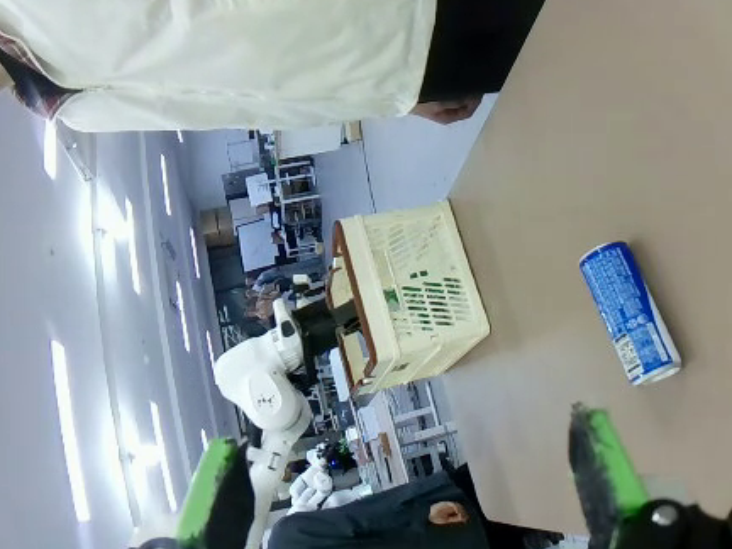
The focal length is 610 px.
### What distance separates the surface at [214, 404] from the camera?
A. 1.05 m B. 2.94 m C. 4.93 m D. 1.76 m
C

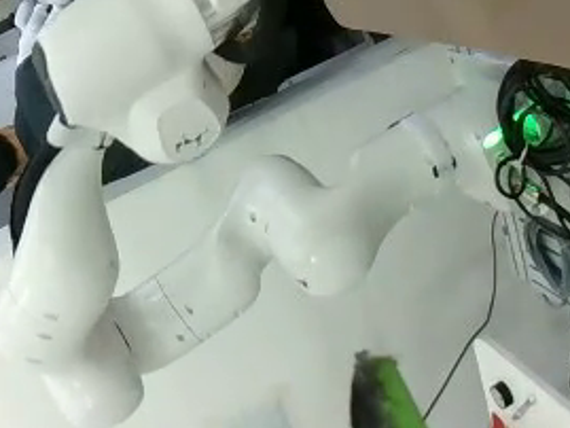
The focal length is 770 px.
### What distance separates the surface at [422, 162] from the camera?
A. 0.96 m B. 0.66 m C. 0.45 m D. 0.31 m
A

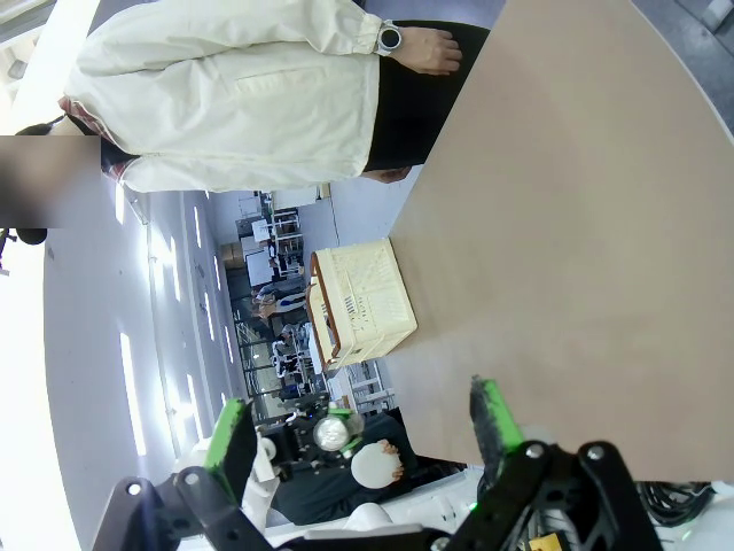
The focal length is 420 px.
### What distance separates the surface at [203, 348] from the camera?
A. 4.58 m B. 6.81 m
A

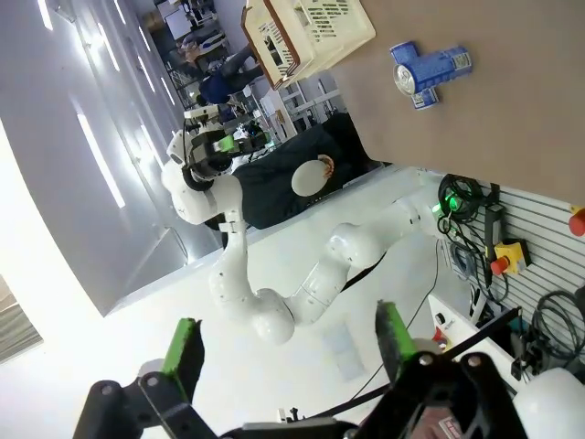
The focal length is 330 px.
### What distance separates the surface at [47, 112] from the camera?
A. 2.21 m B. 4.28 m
A

